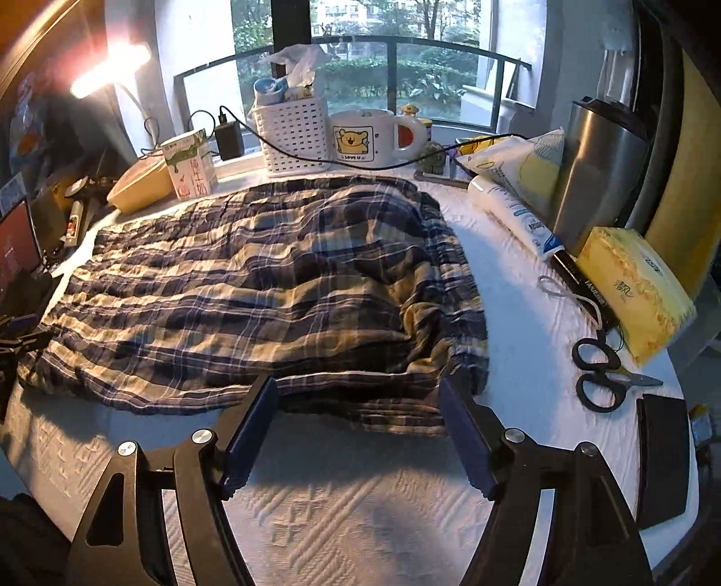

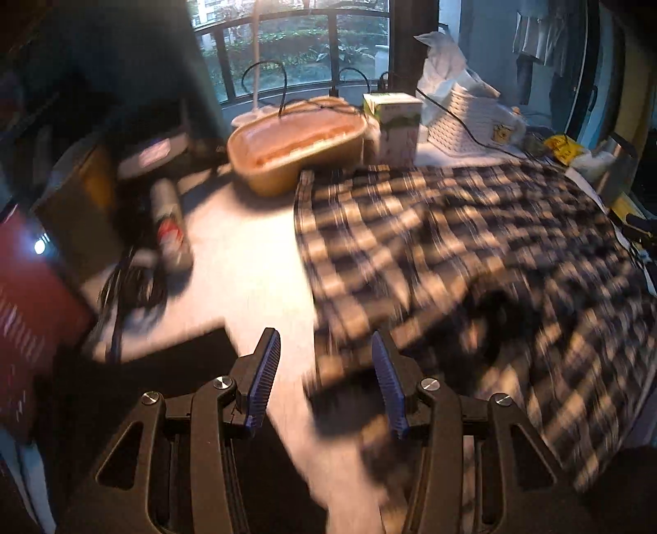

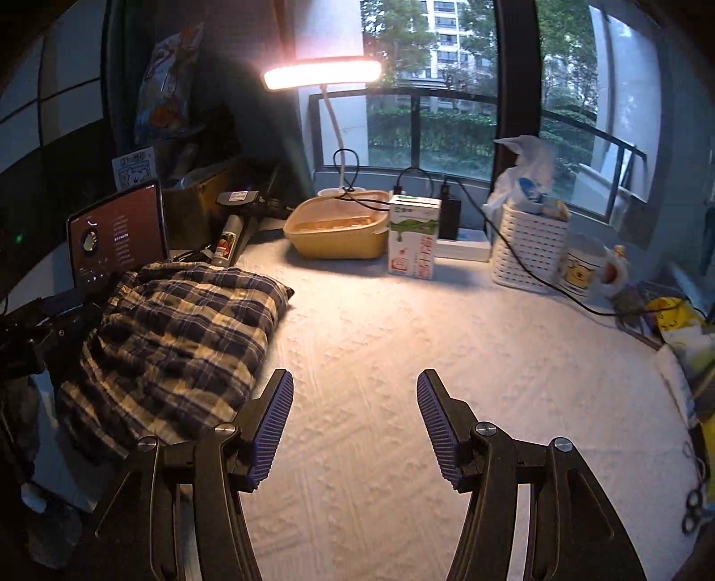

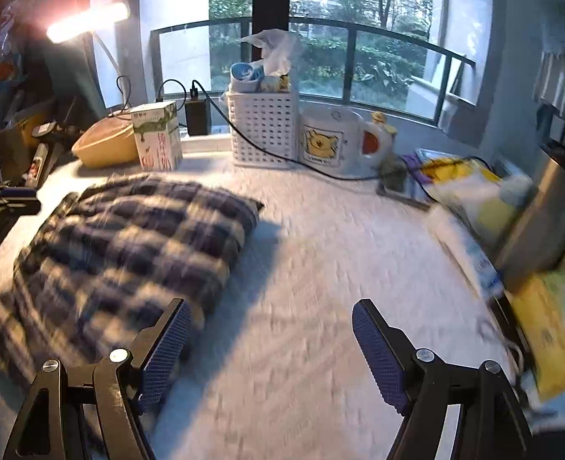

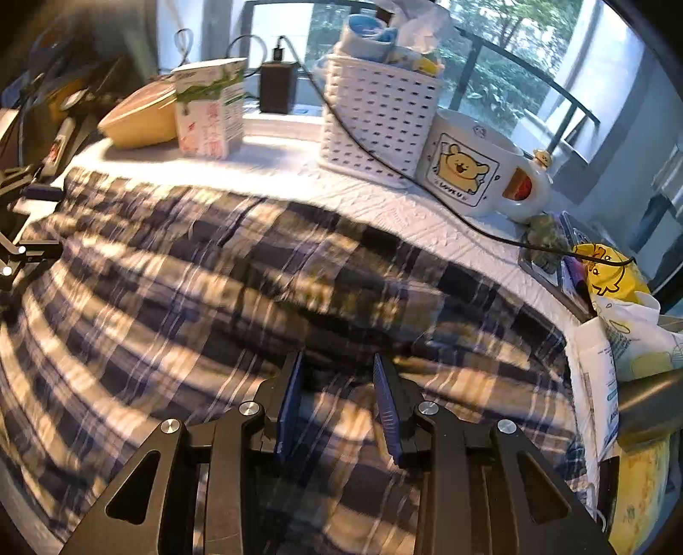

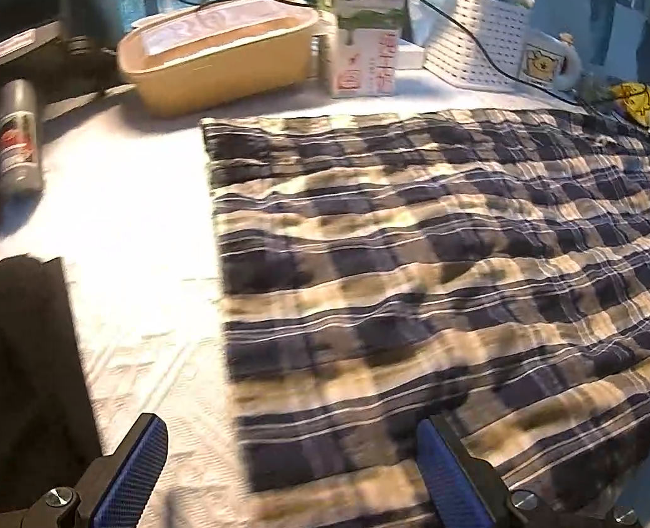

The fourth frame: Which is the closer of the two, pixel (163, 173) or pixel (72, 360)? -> Of pixel (72, 360) and pixel (163, 173), the one nearer the lens is pixel (72, 360).
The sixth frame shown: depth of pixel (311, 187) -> The range from the camera to pixel (311, 187) is 20.4 centimeters.
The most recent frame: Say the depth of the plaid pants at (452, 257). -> The photo places the plaid pants at (452, 257) at a depth of 17.5 centimeters.
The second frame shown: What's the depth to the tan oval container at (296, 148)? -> The distance between the camera and the tan oval container at (296, 148) comes out to 24.6 centimeters.
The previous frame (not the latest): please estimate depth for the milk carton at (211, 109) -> Measured from the camera, the milk carton at (211, 109) is 18.0 centimeters away.
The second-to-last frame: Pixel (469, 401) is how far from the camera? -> Pixel (469, 401) has a depth from the camera of 10.2 centimeters.
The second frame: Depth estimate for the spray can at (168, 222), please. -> The spray can at (168, 222) has a depth from the camera of 19.5 centimeters.
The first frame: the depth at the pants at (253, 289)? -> In camera coordinates, the pants at (253, 289) have a depth of 18.3 centimeters.
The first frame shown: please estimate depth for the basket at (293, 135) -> The range from the camera to the basket at (293, 135) is 31.9 centimeters.
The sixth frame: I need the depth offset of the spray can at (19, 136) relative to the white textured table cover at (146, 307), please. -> The depth gap between the white textured table cover at (146, 307) and the farther spray can at (19, 136) is 2.7 centimeters.
